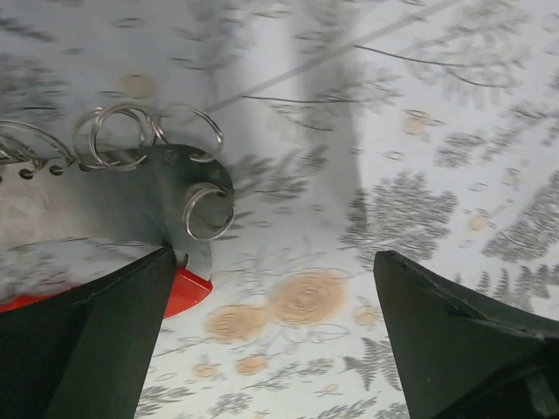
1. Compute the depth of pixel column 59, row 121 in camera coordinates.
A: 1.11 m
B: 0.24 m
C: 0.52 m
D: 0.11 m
D
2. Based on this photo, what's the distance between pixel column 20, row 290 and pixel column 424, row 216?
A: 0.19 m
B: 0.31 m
A
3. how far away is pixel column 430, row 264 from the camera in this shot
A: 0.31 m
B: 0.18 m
B
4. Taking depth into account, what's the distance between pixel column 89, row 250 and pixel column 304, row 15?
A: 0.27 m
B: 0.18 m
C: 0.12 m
C
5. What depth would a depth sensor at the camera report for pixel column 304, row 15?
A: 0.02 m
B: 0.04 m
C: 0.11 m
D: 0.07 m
C
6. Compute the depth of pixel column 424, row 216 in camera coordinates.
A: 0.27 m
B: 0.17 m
B
